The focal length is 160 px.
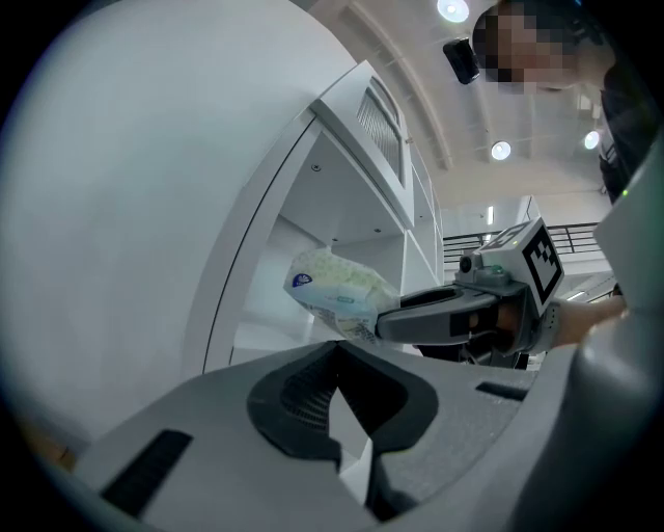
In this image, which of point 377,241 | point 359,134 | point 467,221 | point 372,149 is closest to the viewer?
point 359,134

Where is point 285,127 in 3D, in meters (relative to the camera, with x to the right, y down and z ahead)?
(-0.047, -0.135, 0.120)

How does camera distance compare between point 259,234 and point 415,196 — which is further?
point 415,196

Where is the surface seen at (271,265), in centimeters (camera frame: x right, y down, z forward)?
(-14.5, 0.0, 35.1)

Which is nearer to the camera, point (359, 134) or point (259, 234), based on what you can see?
point (259, 234)

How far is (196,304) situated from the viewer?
0.071m

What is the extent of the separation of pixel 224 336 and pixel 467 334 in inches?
6.72

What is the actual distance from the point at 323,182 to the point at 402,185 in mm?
186

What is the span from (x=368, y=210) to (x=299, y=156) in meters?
0.175

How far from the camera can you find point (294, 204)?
302mm

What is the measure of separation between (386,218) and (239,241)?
0.865 ft

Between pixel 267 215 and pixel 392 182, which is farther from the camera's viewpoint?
pixel 392 182

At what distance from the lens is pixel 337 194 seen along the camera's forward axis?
0.254 metres

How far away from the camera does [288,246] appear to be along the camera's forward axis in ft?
1.270

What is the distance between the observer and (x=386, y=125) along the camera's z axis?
0.316 meters

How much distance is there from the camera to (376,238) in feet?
1.181

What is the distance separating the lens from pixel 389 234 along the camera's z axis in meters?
0.331

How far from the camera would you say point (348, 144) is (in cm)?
18.0

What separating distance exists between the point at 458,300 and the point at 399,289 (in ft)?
0.587

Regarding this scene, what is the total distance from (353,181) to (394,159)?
0.190m

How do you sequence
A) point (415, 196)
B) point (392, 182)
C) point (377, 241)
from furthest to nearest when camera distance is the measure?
1. point (415, 196)
2. point (377, 241)
3. point (392, 182)

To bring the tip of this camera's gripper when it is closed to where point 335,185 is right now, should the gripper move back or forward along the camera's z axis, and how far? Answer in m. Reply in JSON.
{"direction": "forward", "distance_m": 0.124}

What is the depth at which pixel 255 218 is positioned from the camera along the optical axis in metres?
0.100

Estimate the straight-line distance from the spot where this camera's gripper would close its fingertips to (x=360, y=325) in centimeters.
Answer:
2.5

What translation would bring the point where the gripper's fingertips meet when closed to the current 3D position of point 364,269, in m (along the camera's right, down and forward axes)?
(0.022, -0.049, 0.040)

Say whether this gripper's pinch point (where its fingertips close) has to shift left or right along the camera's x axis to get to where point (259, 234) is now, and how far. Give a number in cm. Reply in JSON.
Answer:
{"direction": "left", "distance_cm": 5.9}

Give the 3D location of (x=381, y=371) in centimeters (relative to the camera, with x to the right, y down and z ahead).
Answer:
(2.2, 4.9, 6.3)
